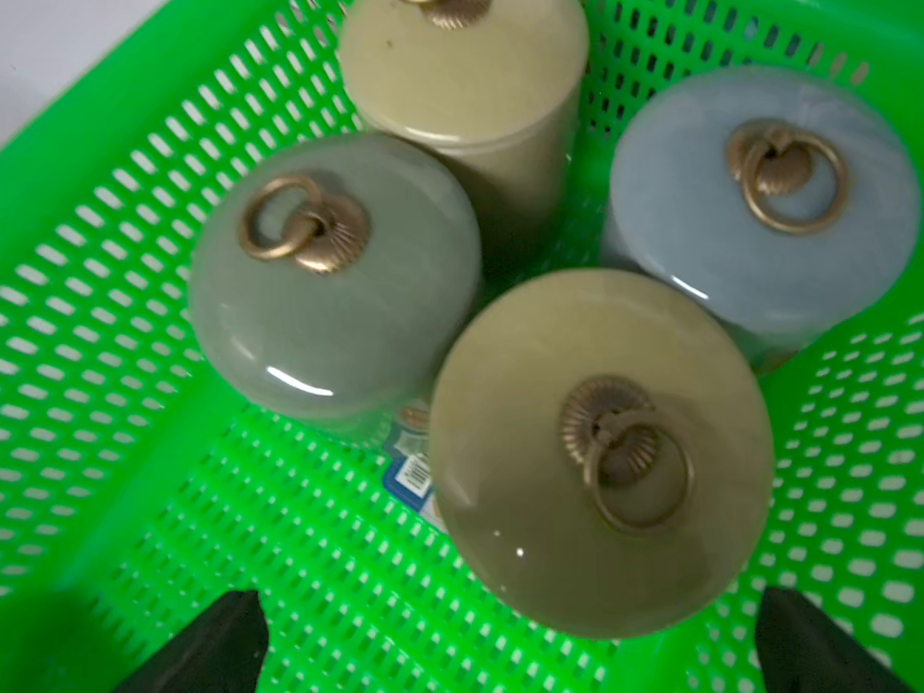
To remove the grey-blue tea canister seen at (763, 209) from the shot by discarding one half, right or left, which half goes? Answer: right
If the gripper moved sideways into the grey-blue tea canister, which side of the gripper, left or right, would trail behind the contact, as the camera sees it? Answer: left
